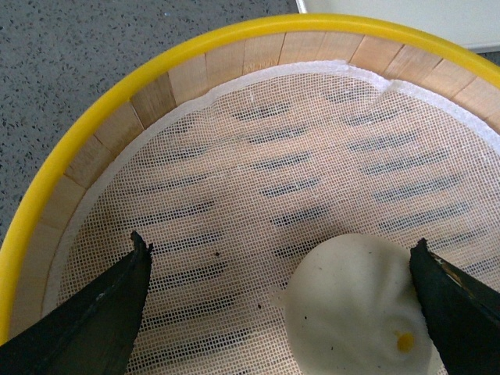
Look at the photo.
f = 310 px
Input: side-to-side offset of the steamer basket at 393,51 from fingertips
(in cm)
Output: 5.4 right
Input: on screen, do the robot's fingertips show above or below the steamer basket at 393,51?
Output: below
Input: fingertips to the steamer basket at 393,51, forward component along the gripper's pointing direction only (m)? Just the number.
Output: 0.069
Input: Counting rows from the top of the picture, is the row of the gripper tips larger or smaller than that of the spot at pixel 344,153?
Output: larger
